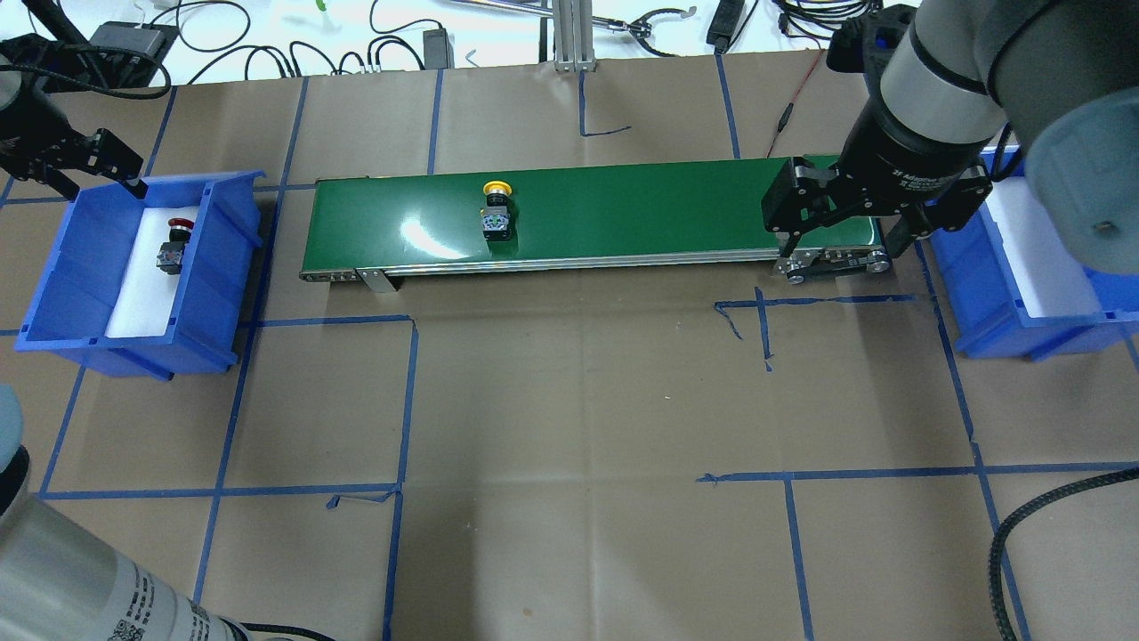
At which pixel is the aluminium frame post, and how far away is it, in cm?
(573, 21), 97.8 cm
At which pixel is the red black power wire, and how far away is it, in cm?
(785, 117), 100.3 cm
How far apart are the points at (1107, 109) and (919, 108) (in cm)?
13.4
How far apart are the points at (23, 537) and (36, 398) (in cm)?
72.5
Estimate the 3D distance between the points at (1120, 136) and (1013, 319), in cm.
60.7
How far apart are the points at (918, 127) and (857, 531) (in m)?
0.55
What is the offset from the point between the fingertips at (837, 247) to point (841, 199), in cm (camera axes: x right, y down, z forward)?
-3.1, -2.5, -8.0
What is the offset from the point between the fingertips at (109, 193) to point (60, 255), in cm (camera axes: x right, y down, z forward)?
-9.5, 7.3, 4.0
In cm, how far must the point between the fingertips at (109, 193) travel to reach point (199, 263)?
13.5
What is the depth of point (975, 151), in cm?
36.5
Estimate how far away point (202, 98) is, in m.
1.10
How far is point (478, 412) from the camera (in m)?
0.83
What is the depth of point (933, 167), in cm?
37.8
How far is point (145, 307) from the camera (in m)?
0.90
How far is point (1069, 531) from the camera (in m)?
0.74
